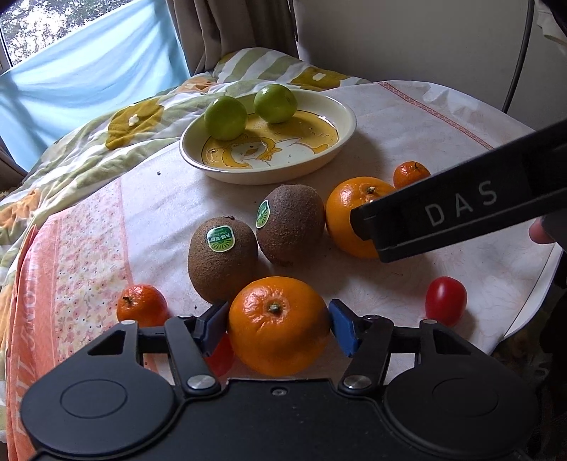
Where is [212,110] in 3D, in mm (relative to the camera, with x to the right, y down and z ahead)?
(-80, -161, 278)

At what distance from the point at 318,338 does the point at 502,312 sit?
15.4 cm

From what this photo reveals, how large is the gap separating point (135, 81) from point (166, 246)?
1424mm

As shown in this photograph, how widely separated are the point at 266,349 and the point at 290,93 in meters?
0.301

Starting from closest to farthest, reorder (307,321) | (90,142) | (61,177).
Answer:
(307,321)
(61,177)
(90,142)

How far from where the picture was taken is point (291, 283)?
136mm

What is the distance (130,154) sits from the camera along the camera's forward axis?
68.1 cm

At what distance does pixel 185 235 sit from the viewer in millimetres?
230

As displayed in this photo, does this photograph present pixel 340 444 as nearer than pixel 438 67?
Yes

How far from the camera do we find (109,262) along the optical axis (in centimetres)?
22.3

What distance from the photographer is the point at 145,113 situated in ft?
2.530

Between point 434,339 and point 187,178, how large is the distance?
282mm

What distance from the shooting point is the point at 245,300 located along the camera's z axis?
131mm

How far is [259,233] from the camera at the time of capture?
18.6 cm

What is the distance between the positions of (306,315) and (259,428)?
3.08 inches

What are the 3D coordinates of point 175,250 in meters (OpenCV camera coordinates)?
(-0.092, 0.004, 0.222)

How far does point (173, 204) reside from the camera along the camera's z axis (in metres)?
0.260

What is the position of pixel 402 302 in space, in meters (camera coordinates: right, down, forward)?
(0.087, 0.039, 0.169)

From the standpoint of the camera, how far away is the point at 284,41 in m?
1.145

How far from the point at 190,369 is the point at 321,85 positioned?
959mm

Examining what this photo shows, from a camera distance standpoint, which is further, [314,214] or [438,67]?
[438,67]

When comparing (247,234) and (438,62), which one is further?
(438,62)

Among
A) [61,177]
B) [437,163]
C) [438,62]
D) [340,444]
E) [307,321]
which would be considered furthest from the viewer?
[61,177]
